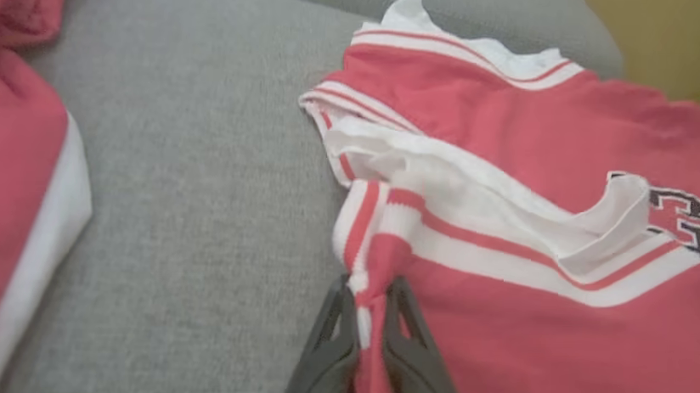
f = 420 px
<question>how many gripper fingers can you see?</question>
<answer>Two gripper fingers are visible.</answer>
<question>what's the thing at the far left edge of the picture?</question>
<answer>It's a piece of red and white fabric, only partly in view.</answer>
<question>How far away does the jersey @ (589,351) sit from the point where this was shot? Answer in millimetres. Format: JSON</question>
<answer>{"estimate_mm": 128}</answer>
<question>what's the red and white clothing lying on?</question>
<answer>It's lying on a grey fabric surface.</answer>
